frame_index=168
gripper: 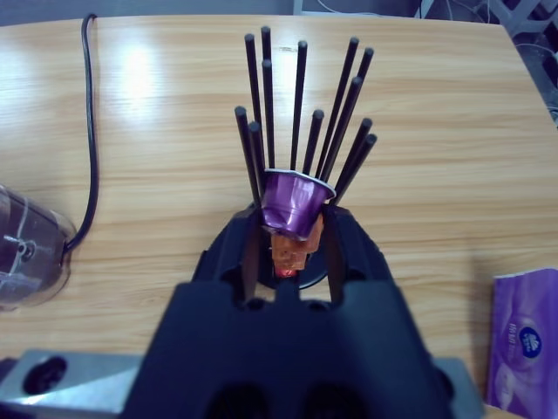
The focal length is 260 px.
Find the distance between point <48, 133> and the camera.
12.0 inches

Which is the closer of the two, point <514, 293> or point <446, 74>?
point <514, 293>

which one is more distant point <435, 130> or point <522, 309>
point <435, 130>

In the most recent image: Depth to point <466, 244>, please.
11.4 inches

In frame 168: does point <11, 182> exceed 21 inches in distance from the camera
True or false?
false

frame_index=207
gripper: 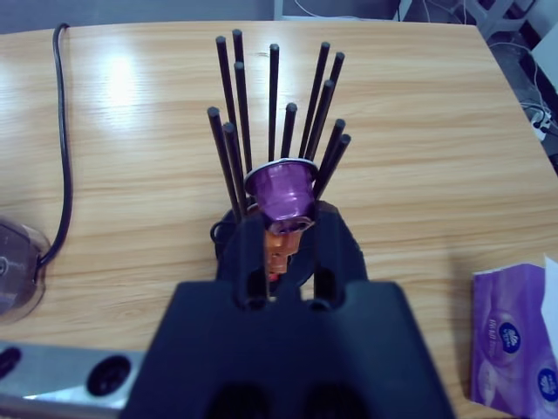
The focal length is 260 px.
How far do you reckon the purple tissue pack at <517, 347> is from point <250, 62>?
17.2 inches

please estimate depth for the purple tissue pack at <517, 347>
8.0 inches

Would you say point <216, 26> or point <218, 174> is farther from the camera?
point <216, 26>

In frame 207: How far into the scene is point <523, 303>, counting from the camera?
8.2 inches

